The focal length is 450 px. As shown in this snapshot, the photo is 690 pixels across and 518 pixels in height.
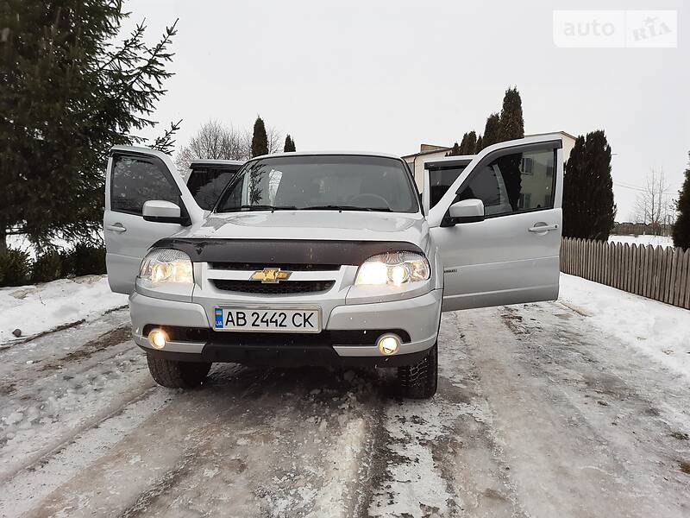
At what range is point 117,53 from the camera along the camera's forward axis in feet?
28.1

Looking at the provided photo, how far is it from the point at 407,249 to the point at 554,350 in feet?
9.13

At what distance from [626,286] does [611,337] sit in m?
4.74

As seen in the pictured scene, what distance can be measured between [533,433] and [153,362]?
8.30 ft

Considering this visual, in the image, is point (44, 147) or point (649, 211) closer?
point (44, 147)

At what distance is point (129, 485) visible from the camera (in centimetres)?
211

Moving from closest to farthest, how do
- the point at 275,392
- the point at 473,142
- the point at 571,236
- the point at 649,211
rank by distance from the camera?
1. the point at 275,392
2. the point at 571,236
3. the point at 473,142
4. the point at 649,211

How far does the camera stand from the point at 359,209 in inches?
138

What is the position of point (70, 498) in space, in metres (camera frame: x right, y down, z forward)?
(-1.22, 1.06, 2.01)

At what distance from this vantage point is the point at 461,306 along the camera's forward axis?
3.91 meters

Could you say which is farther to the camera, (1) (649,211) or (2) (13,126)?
(1) (649,211)

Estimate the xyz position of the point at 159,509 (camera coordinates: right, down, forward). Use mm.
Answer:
(-797, 1074, 1937)

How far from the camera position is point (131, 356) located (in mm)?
4176

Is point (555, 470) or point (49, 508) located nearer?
point (49, 508)

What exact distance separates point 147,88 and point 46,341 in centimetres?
566

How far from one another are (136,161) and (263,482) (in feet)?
11.2

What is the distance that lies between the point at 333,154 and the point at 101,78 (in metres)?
6.01

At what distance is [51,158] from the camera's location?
7.09 metres

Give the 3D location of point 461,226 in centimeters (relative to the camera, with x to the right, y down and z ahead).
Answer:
(98, -27, 383)

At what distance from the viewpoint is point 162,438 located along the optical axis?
2.58 m

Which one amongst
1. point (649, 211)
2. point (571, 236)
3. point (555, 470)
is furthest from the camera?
point (649, 211)

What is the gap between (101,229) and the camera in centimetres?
867

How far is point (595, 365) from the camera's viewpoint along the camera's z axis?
411 centimetres
